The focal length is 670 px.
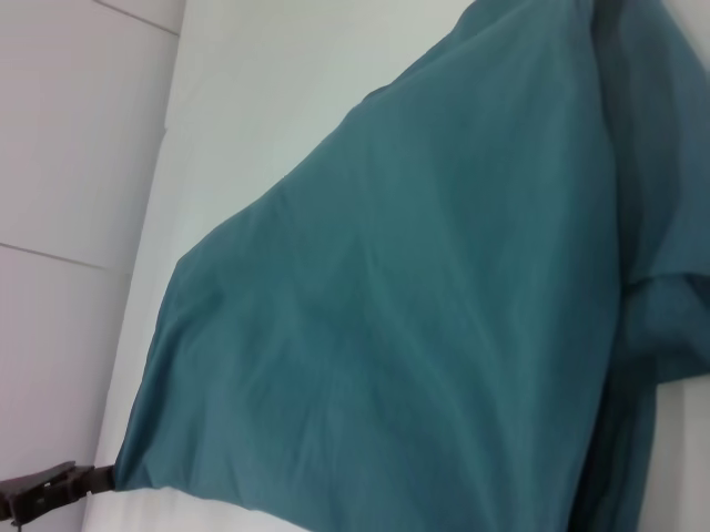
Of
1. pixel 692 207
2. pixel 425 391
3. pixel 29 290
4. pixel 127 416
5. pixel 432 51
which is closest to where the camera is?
pixel 692 207

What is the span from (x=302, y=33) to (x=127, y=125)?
560 millimetres

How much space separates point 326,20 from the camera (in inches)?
19.88

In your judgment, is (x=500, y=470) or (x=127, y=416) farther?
(x=127, y=416)

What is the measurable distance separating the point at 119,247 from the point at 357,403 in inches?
30.65

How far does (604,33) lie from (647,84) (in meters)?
0.029

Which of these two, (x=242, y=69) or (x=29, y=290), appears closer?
(x=242, y=69)

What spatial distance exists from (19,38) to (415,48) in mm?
797

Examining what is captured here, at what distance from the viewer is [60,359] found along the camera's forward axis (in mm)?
933

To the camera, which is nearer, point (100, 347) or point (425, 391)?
point (425, 391)

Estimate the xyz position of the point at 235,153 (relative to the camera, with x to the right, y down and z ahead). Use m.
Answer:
(-0.119, -0.109, 0.635)

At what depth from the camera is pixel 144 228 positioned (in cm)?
94.3

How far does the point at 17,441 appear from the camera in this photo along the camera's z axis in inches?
34.35

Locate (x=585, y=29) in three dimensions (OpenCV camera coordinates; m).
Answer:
(0.078, -0.084, 0.236)

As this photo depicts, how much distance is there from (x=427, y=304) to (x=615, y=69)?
11.3 cm

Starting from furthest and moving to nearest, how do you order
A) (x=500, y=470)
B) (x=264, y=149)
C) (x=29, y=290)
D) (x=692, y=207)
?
(x=29, y=290), (x=264, y=149), (x=500, y=470), (x=692, y=207)

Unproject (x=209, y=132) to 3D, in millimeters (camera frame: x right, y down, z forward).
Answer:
(-168, -151, 743)

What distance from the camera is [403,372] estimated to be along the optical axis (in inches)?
11.28

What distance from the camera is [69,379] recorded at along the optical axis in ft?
3.054

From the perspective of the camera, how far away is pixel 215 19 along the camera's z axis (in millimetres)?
854

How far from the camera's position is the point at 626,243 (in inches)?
8.32

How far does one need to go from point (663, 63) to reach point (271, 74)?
1.411ft

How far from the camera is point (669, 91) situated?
0.694 ft
